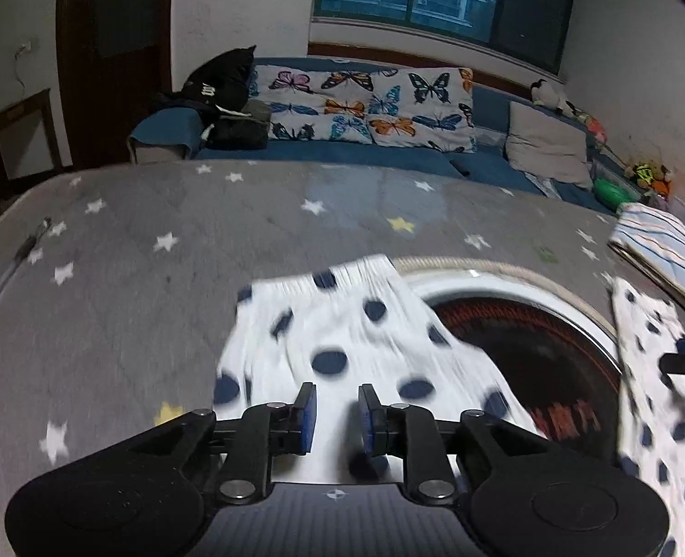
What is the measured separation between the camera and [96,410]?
142 millimetres

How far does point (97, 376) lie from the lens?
0.516ft

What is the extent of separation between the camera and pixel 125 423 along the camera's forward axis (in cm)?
14.0

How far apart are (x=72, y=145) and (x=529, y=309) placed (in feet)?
8.882

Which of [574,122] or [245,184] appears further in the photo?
[574,122]

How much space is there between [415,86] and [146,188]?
1.595m

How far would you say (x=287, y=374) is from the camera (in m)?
0.173

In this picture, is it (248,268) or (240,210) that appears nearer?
(248,268)

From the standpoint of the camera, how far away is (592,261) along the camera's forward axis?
32.1cm

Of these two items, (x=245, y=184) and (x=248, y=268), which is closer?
(x=248, y=268)

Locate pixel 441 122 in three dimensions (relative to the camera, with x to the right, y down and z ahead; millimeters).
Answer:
(507, -817, 1599)

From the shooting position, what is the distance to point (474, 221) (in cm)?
33.9

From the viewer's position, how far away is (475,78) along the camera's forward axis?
1.771m

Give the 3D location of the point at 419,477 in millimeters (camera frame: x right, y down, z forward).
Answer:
(17, 41, 62)

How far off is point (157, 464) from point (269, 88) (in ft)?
5.775

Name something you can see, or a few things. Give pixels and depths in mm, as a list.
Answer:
- round dark-red disc [531, 348]: 214 mm
- grey star-print cover [197, 243]: 262 mm

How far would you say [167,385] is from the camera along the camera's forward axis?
16.3 cm

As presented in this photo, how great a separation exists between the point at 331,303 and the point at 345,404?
2.80 inches
